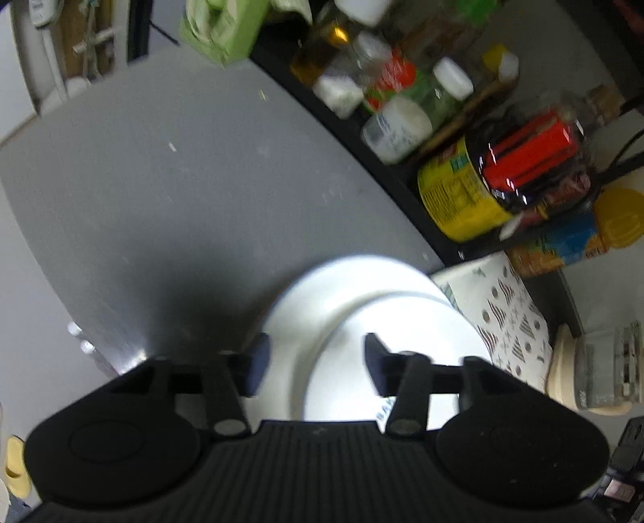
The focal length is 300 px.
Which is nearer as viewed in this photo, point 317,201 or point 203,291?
point 203,291

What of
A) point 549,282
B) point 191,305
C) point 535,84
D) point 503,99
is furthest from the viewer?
point 549,282

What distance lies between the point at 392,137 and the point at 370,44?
9.9 centimetres

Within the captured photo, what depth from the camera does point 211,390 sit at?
0.074m

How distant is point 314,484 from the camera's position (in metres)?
0.044

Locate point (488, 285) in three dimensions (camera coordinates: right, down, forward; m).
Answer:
(0.228, 0.026, 0.352)

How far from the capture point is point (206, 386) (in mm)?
76

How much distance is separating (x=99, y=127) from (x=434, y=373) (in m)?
0.304

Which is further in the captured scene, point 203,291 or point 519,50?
point 519,50

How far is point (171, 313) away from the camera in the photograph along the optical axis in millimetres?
194

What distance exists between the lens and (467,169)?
0.242 metres

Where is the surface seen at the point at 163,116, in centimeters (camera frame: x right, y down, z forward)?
(-14.2, -13.8, 22.5)

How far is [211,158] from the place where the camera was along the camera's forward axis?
0.237 meters

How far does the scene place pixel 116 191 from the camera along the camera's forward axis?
19.4 centimetres

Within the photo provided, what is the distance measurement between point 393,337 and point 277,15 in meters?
0.384

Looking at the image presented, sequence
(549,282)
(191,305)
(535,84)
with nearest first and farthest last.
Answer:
(191,305), (535,84), (549,282)

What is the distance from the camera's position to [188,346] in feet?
0.634

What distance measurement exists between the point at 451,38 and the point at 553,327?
50.8 cm

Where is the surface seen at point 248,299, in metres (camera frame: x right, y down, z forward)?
(-0.052, 0.026, 0.221)

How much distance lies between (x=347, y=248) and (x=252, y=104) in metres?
0.177

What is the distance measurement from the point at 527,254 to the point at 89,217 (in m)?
0.525

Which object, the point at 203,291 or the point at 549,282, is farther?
the point at 549,282

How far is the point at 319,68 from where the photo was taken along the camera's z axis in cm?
27.2
